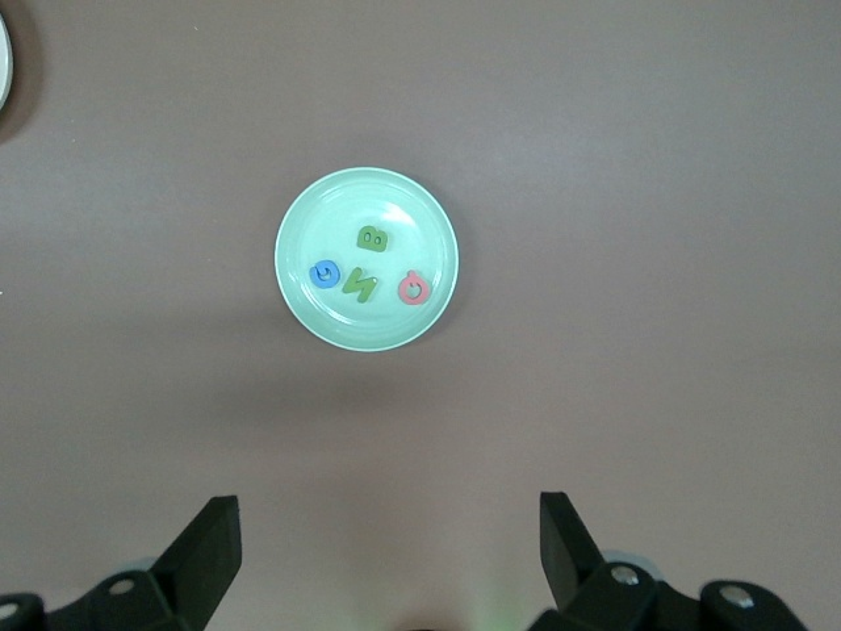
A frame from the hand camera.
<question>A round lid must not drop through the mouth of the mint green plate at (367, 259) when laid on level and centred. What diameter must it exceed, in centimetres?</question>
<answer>19</answer>
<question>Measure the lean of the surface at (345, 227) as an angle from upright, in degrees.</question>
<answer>89</answer>
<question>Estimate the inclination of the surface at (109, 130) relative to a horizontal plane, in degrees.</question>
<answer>0</answer>
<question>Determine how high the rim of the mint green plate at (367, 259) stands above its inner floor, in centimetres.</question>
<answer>2</answer>
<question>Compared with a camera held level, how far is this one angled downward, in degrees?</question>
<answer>80</answer>
